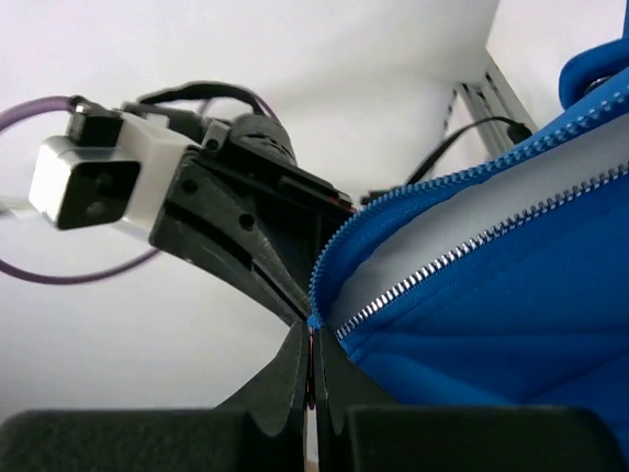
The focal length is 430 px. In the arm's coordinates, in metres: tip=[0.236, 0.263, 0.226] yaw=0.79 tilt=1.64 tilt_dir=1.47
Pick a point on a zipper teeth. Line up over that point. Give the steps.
Zipper teeth: pixel (605, 178)
Going straight down, the gripper lands at: (428, 340)
Gap right in the picture ≈ 0.051 m
Gap up in the picture ≈ -0.036 m (measured parallel to the ground, though from here the point appears above the landing spot)
Picture right, in the arm's axes = (cos(yaw), sin(yaw)) = (cos(0.79), sin(0.79)) = (0.704, 0.710)
Picture up, in the arm's axes = (-sin(yaw), cos(yaw)) = (-0.710, 0.704)
Move = gap right * picture right + gap up * picture up = 0.051 * (0.704, 0.710) + (-0.036) * (-0.710, 0.704) = (0.061, 0.011) m
New position = tip + move = (0.236, 0.263) + (0.061, 0.011) = (0.297, 0.274) m
Distance to move = sqrt(0.061^2 + 0.011^2) = 0.062 m
Already lined up (within 0.02 m)? 0.062 >= 0.02, so no
